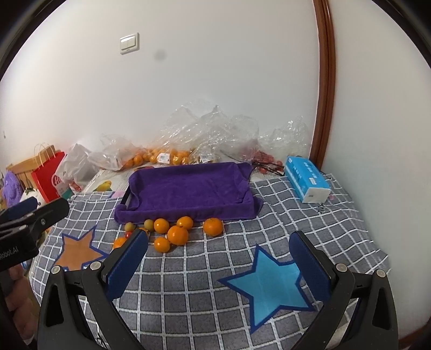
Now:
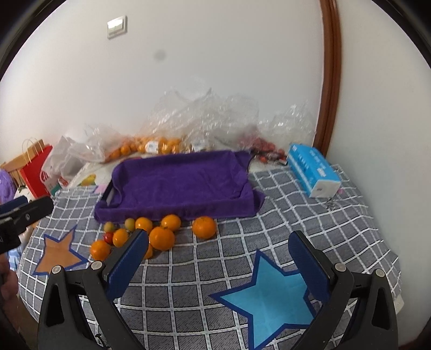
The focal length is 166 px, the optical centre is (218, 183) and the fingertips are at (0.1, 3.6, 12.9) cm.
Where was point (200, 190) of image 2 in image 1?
[209, 196]
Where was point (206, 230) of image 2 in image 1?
[215, 229]
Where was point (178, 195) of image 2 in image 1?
[189, 200]
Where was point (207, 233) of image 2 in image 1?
[215, 231]
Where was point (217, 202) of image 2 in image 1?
[223, 206]
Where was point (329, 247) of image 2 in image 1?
[318, 244]
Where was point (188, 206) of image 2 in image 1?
[199, 209]
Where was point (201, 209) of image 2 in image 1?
[210, 212]
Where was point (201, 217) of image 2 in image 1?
[210, 218]
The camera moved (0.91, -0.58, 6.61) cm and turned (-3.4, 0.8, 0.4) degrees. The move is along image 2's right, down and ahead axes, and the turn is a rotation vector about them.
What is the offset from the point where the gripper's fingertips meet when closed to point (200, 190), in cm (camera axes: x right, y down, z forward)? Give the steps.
In image 1: (209, 196)
Lens distortion: small
Corrected for the turn = (209, 196) rotated by (3.4, -0.8, -0.4) degrees = (207, 186)
Parallax in x = 207 − 200 = 7 px, too small to triangulate
Estimated depth ≈ 37.7 cm
Right of the camera = (x − centre x) × depth / focal length = (200 − 218) × 37.7 / 166 = -4.1 cm
Down from the camera = (y − centre y) × depth / focal length = (190 − 183) × 37.7 / 166 = 1.6 cm
From the fingertips = (right, down, depth) − fingertips = (-4.1, 1.6, 37.7) − (0.1, 3.6, 12.9) = (-4.2, -2.0, 24.8) cm
Between the fingers? no
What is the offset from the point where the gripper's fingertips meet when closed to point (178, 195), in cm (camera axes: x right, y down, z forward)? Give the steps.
In image 1: (189, 200)
Lens distortion: small
Corrected for the turn = (189, 200) rotated by (3.4, -0.8, -0.4) degrees = (187, 190)
Parallax in x = 187 − 178 = 9 px, too small to triangulate
Estimated depth ≈ 36.5 cm
Right of the camera ≈ -9.1 cm
Down from the camera ≈ 2.6 cm
From the fingertips = (right, down, depth) − fingertips = (-9.1, 2.6, 36.5) − (0.1, 3.6, 12.9) = (-9.2, -1.0, 23.6) cm
Between the fingers? no
